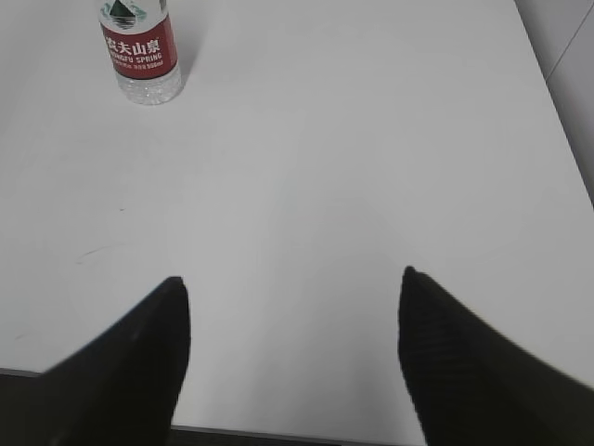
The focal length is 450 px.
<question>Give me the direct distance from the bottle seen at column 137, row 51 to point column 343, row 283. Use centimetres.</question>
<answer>28.9cm.</answer>
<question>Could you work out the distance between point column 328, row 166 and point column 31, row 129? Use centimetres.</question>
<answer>29.3cm.</answer>
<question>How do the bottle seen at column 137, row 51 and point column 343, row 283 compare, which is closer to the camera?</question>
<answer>Point column 343, row 283.</answer>
